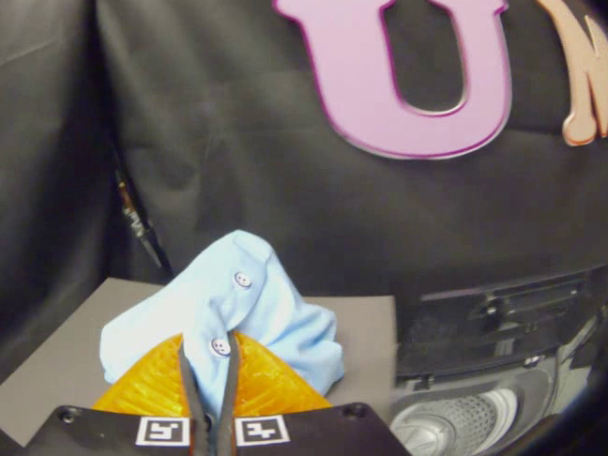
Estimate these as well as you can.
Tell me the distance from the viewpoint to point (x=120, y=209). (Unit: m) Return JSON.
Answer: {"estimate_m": 0.457}
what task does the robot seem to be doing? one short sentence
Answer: The gripper is picking up or handling a piece of clothing.
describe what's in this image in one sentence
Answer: A gripper with orange pads and black-and-white markers holds a crumpled light blue buttoned garment over a grey surface, with a dark cloth backdrop, large decorative letters at the top and a metal drum at lower right.
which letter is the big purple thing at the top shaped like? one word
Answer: U
